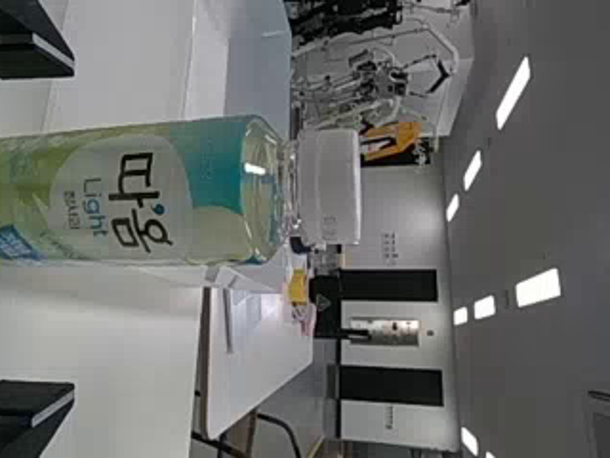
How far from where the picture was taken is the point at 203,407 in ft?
2.335

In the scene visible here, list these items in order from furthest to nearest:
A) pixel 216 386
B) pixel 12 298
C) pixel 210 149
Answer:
pixel 216 386 > pixel 12 298 > pixel 210 149

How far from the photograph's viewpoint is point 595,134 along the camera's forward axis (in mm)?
3380

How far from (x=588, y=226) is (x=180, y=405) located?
390.0 centimetres

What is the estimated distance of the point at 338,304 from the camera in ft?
6.068

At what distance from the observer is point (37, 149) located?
0.463 feet

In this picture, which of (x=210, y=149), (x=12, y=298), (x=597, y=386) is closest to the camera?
(x=210, y=149)

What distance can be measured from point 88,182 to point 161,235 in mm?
31

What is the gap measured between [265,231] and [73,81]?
18.9 cm

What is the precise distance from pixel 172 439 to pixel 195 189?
337mm

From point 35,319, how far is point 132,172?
0.144 meters

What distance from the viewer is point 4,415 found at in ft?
0.366

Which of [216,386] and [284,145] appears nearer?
[284,145]

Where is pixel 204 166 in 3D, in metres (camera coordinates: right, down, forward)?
(-0.032, -0.019, 0.128)

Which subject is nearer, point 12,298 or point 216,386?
point 12,298

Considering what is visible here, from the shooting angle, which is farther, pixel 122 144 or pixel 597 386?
pixel 597 386

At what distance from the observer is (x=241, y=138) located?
5.18 inches

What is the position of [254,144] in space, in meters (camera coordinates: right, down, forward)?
(-0.017, -0.028, 0.133)

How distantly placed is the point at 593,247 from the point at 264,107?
3.712 meters

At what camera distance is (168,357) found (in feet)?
1.220

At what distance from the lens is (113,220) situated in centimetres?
13.3

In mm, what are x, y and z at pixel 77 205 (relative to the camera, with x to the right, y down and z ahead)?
(-77, -8, 134)

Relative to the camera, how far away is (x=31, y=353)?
0.215 meters
